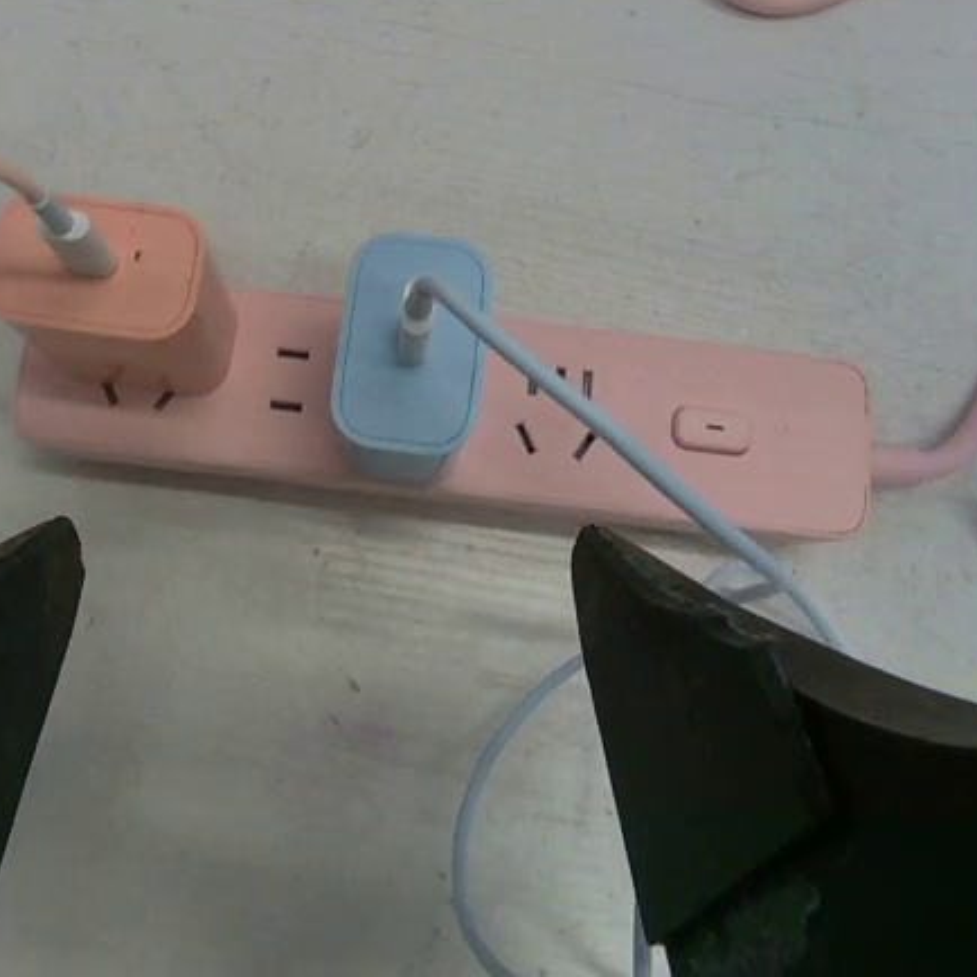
how far ahead along the gripper direction is the pink power strip at pixel (x=762, y=431)
Roughly is fine. Tell me briefly.
About 5 centimetres.

am i left of the blue plug at pixel (x=401, y=415)
Yes.

With respect to the gripper, is the pink power strip at pixel (x=762, y=431) located on the left or on the right? Tell me briefly.
Hmm, right.

